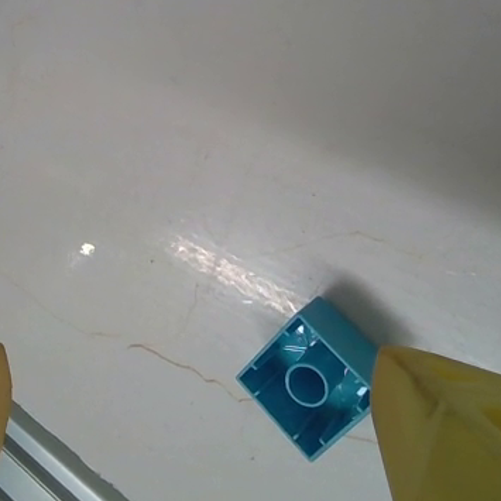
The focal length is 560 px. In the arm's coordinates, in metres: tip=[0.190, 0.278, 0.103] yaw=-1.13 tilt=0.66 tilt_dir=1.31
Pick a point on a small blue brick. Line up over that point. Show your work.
Small blue brick: at (306, 377)
Spot straight below the gripper: (341, 267)
Gap right in the image ≈ -0.004 m
Gap up in the image ≈ -0.030 m
Image right, in the arm's axes = (cos(yaw), sin(yaw)) = (cos(-1.13), sin(-1.13)) = (0.427, -0.904)
Image up, in the arm's axes = (-sin(yaw), cos(yaw)) = (0.904, 0.427)
Move = gap right × image right + gap up × image up = -0.004 × (0.427, -0.904) + (-0.030) × (0.904, 0.427) = (-0.029, -0.009) m
Target = tip + move = (0.190, 0.278) + (-0.029, -0.009) = (0.161, 0.269) m
Distance to move = √((-0.029)² + (-0.009)²) = 0.030 m
Lined up to begin with (within 0.02 m)? 0.030 ≥ 0.02, so no
